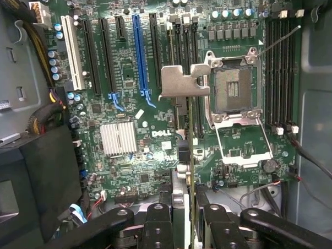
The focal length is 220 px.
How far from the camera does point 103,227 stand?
8.9 centimetres

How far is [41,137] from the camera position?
0.213 m

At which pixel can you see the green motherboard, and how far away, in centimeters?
(136, 107), 29.0 centimeters

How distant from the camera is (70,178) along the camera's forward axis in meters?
0.259

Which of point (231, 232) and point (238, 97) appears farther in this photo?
point (238, 97)

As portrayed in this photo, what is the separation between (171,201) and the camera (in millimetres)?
123

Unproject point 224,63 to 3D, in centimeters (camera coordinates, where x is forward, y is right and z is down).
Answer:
(27.8, 7.5, -7.9)

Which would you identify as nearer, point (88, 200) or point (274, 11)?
point (274, 11)

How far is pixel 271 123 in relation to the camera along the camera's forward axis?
29.7cm

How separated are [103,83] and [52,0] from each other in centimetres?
11.3

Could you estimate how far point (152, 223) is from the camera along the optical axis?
90mm

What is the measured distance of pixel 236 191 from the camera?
326mm

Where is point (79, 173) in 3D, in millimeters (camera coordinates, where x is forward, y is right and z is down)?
(297, -119, 67)

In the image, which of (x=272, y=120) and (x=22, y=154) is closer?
(x=22, y=154)

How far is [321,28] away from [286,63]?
5.0cm

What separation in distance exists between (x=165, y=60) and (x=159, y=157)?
0.429 feet

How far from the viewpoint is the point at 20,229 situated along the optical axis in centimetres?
18.2

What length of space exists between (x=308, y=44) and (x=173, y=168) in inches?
9.48
